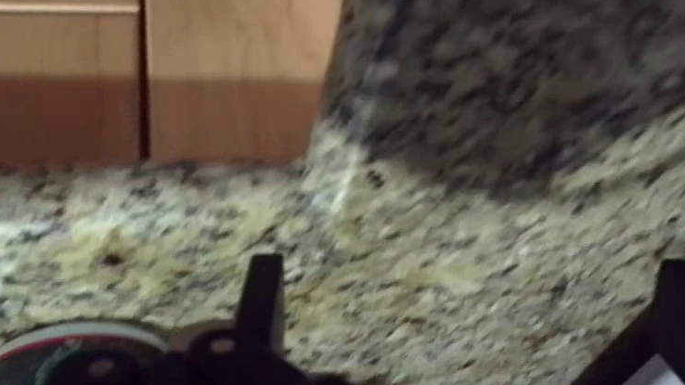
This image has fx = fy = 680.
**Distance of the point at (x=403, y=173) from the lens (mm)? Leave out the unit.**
261

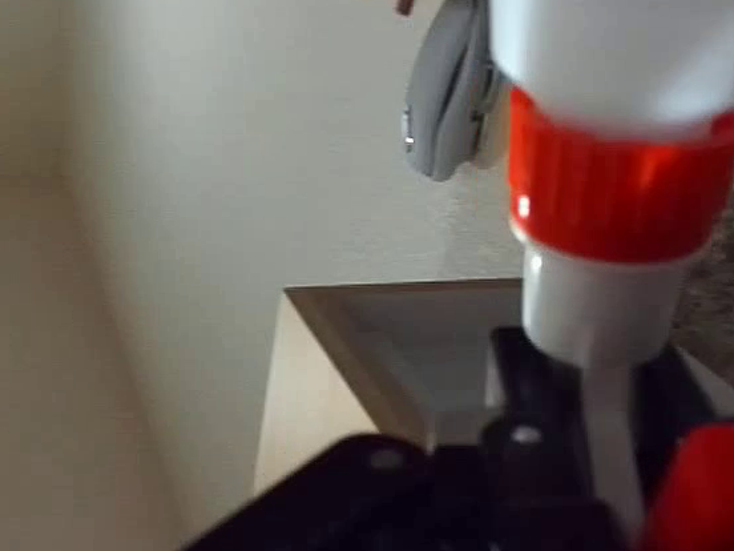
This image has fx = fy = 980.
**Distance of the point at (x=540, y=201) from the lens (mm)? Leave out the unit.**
139

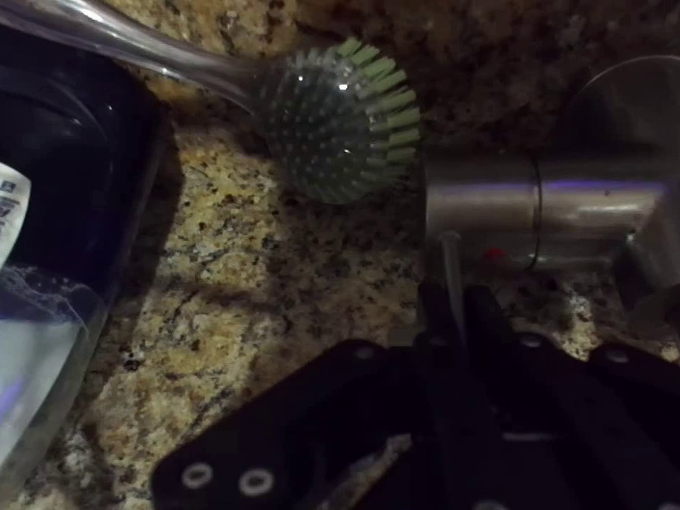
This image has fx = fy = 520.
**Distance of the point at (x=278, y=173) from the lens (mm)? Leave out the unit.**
278

